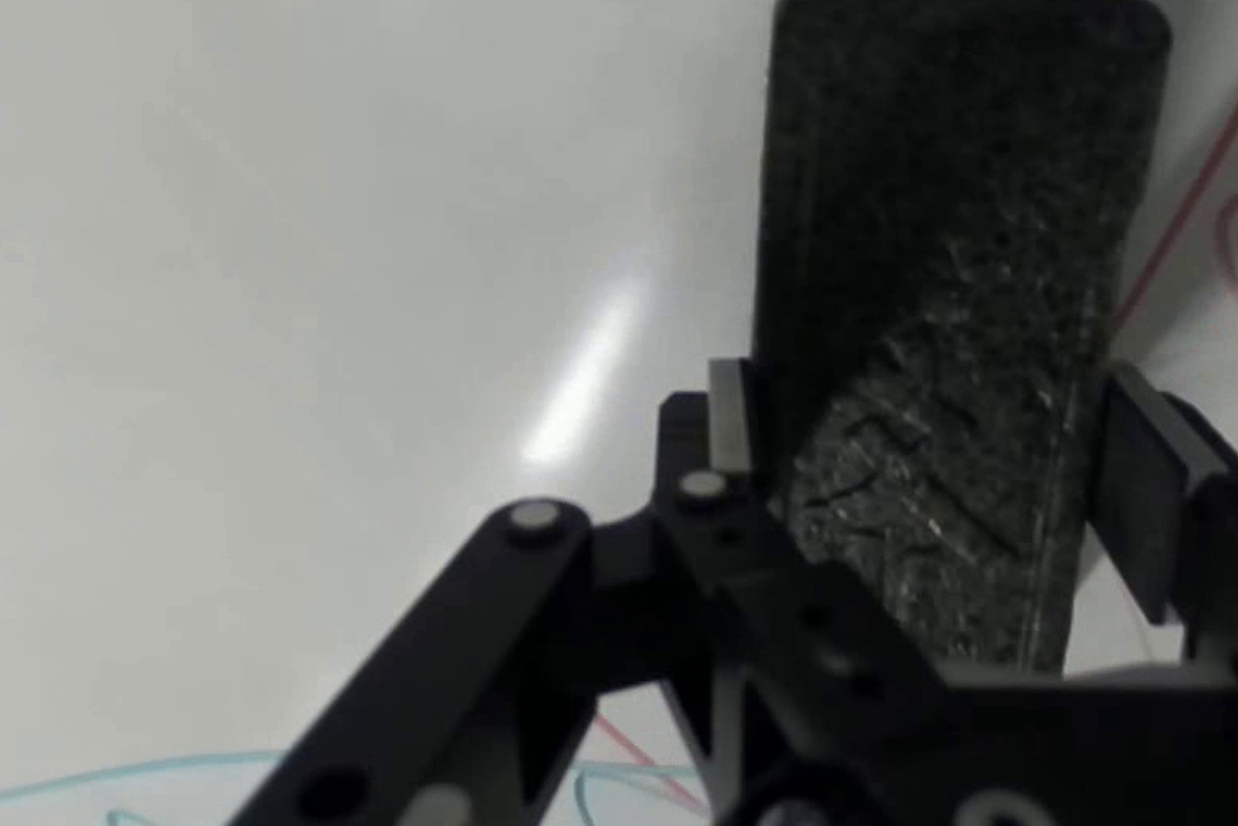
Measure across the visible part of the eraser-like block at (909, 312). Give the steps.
Real span ≈ 4.9 cm
Endpoints: (755, 296), (1107, 334)
Apparent span = √((1107 − 755)² + (334 − 296)²) = 354 px
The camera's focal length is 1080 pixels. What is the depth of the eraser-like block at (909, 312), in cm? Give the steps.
Distance = focal length × real span / apparent span = 1080 × 4.9 / 354 = 14.9 cm
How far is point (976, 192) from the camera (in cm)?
14.4
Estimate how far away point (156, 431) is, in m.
0.208
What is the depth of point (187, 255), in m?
0.195
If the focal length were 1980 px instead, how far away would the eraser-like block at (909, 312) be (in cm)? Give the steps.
Distance = focal length × real span / apparent span = 1980 × 4.9 / 354 = 27.4 cm
